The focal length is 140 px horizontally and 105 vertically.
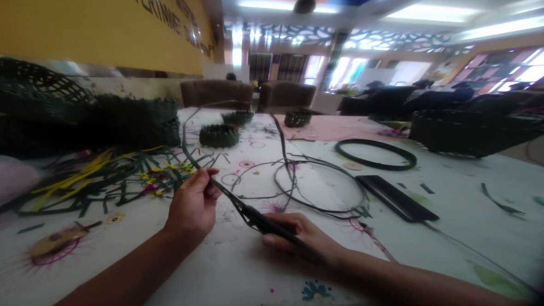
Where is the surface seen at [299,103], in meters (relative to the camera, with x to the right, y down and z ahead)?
(0.299, -0.769, 1.762)

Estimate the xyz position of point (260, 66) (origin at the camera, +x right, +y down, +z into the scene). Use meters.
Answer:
(-0.395, -3.642, 4.585)

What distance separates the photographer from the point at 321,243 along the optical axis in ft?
0.636

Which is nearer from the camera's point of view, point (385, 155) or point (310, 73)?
point (385, 155)

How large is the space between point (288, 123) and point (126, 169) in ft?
2.695

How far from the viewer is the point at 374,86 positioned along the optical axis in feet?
11.120

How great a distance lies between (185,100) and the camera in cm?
133.8

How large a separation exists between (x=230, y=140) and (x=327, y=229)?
1.462ft

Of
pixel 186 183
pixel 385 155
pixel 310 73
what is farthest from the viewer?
pixel 310 73

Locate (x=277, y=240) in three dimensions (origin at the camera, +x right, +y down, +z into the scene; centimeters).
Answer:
(0.5, 14.5, 18.3)

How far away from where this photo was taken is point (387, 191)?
1.486ft

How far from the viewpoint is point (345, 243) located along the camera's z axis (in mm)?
282

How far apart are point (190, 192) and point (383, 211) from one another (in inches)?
16.83

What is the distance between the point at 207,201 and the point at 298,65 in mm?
6571

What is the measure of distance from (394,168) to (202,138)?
0.708 metres

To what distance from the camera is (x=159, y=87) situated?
1.128 metres

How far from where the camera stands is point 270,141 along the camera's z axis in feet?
2.188

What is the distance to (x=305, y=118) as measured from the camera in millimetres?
910

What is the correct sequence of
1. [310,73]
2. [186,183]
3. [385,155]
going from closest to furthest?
[186,183], [385,155], [310,73]

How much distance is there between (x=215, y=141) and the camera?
50.9 centimetres

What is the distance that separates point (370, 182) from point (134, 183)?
0.661 meters

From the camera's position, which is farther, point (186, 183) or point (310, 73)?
point (310, 73)
